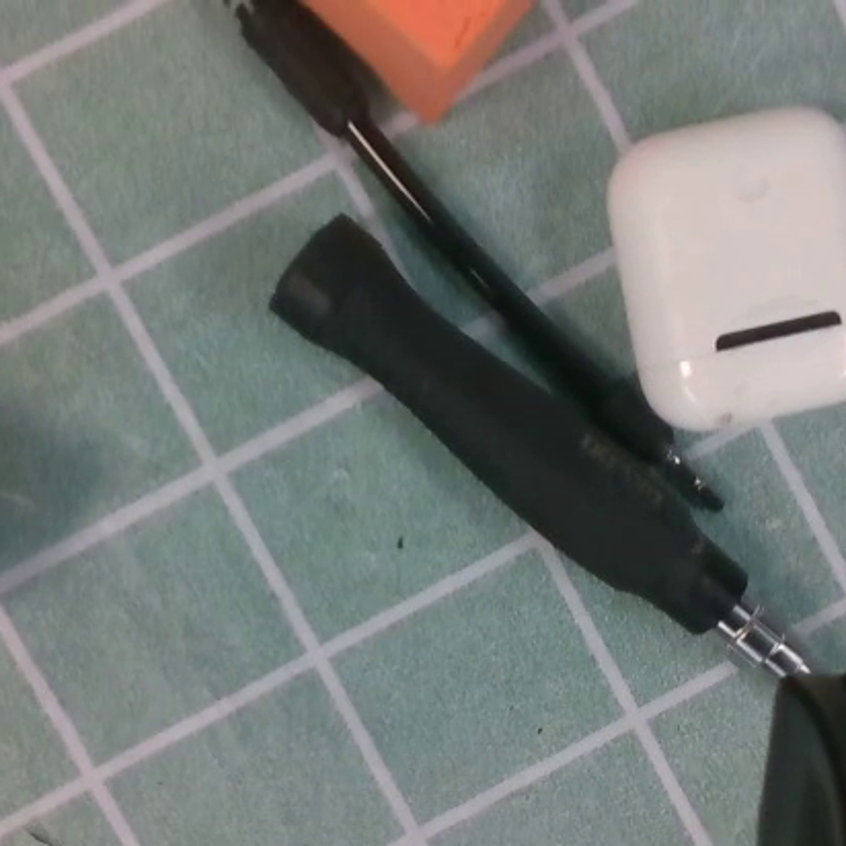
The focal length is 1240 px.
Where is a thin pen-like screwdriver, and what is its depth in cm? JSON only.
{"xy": [471, 265], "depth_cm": 23.0}
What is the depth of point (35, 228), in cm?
23.0
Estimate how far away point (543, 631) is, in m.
0.238
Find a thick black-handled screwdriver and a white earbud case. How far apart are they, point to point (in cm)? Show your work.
Thick black-handled screwdriver: pixel (534, 442), depth ≈ 21.7 cm
White earbud case: pixel (748, 265), depth ≈ 21.8 cm
Gap across the image ≈ 4.8 cm
Depth gap = 21.8 − 21.7 = 0.1 cm
Distance = √(gap across the image² + depth gap²) = √(4.8² + 0.1²) = 4.8 cm
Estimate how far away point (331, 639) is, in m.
0.236
